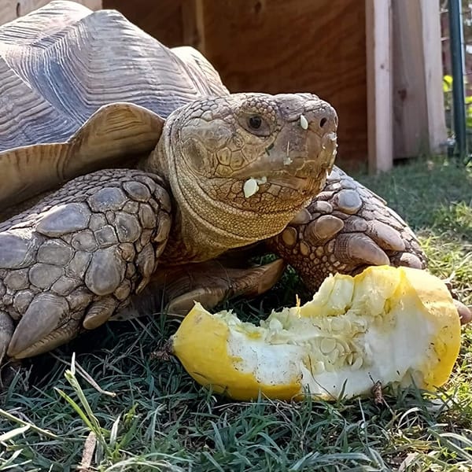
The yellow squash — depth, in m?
0.616

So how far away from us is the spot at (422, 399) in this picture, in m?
0.598

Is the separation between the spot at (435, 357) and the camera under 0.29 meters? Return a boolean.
False

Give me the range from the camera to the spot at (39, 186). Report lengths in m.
0.726

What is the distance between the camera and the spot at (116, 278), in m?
0.642

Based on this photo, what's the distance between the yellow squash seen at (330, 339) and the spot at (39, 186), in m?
0.243

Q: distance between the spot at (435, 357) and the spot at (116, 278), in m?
0.200

